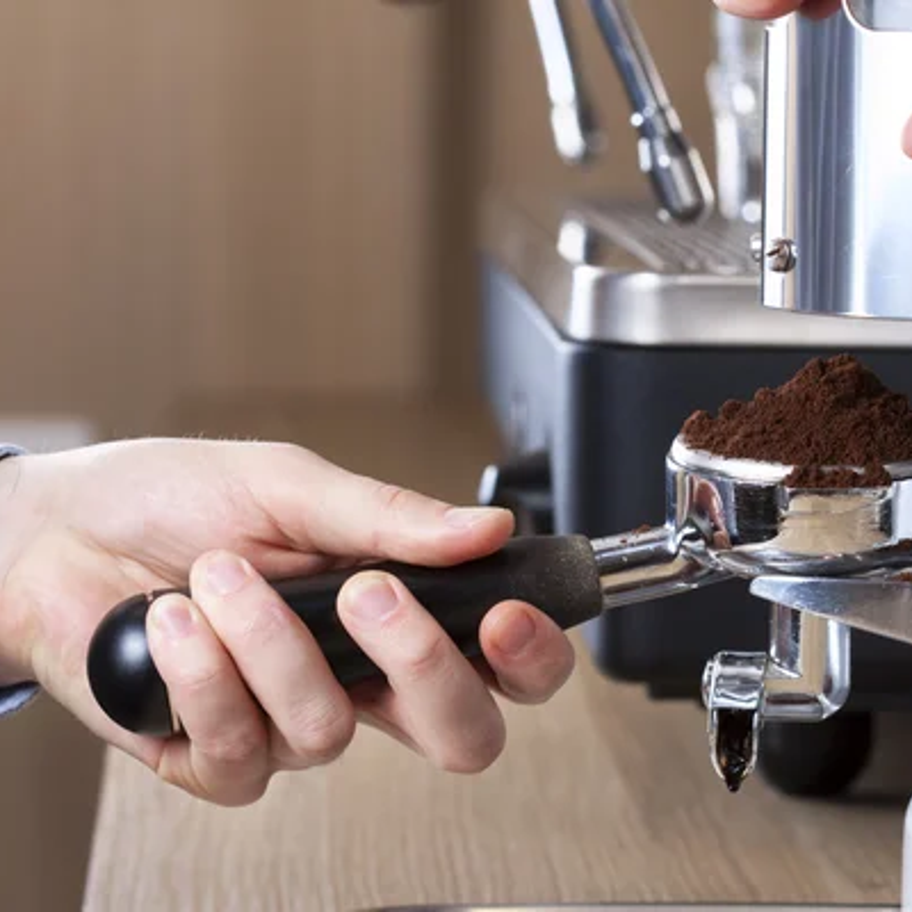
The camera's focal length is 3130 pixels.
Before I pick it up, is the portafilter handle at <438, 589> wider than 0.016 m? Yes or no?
Yes.
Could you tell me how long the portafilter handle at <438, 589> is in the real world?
0.157 m.
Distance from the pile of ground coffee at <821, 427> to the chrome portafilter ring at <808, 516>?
0.024 m.
